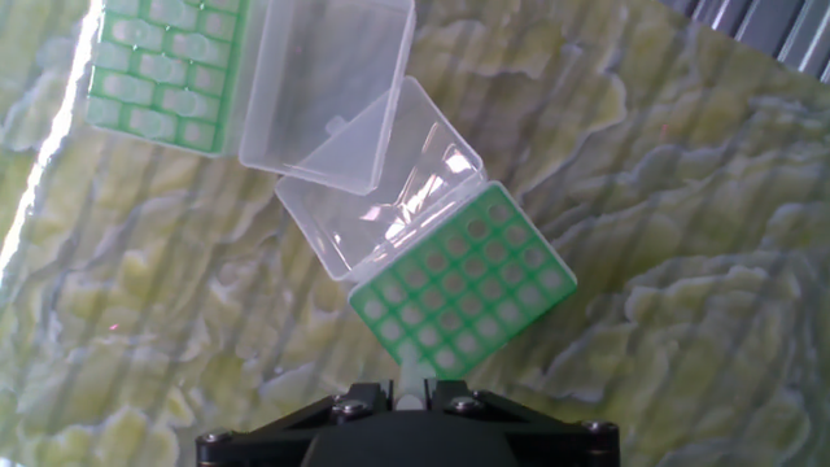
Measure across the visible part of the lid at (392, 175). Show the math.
Real size ≈ 15.0 cm
Edge pixels: (310, 242), (452, 127)
Size in the image = √((452 − 310)² + (242 − 127)²) = 183 px
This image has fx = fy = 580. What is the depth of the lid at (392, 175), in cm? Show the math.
Depth = focal length × real size ÷ size in the image = 580 × 15.0 ÷ 183 = 47.5 cm
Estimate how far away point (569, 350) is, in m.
0.517
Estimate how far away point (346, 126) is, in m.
0.411
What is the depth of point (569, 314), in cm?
51.3
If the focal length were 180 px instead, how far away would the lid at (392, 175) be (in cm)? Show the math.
Depth = focal length × real size ÷ size in the image = 180 × 15.0 ÷ 183 = 14.8 cm
